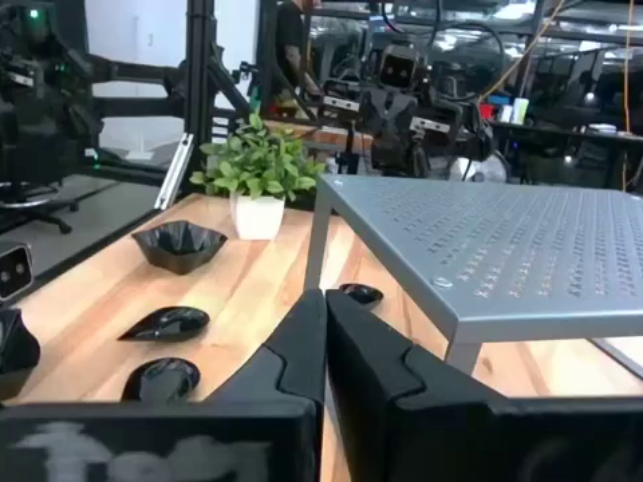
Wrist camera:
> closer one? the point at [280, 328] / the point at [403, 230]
point at [280, 328]
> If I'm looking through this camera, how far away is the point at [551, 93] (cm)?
306.1
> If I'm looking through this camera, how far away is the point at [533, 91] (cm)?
305.2
